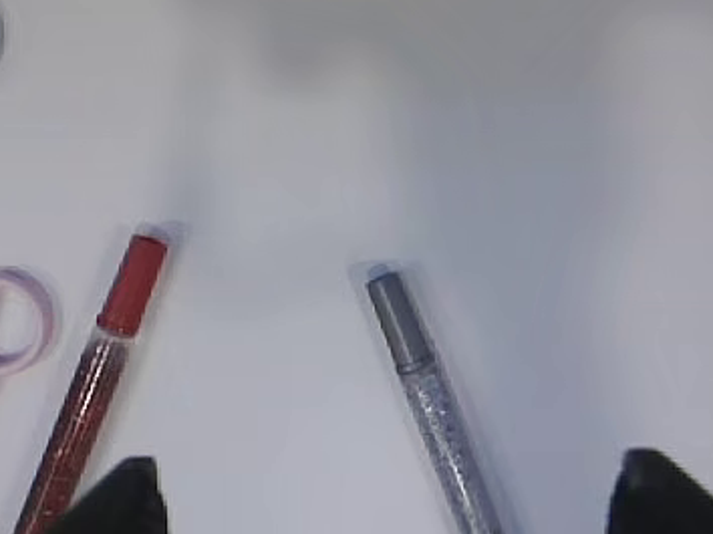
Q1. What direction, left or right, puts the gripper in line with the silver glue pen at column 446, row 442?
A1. right

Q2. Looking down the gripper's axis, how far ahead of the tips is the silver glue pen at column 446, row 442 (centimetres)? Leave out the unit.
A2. 17.5

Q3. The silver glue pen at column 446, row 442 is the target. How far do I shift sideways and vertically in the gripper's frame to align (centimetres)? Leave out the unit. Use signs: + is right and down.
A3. 2.5, 11.3

